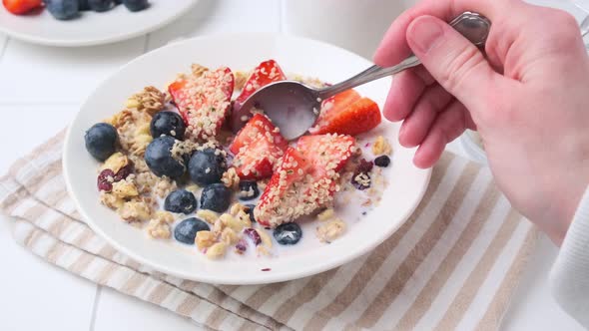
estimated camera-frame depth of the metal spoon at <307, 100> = 22.6 inches
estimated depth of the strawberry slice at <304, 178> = 21.0 inches
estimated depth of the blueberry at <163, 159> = 21.1 inches
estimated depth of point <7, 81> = 25.9 inches
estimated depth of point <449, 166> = 23.2 inches
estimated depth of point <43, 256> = 21.4 inches
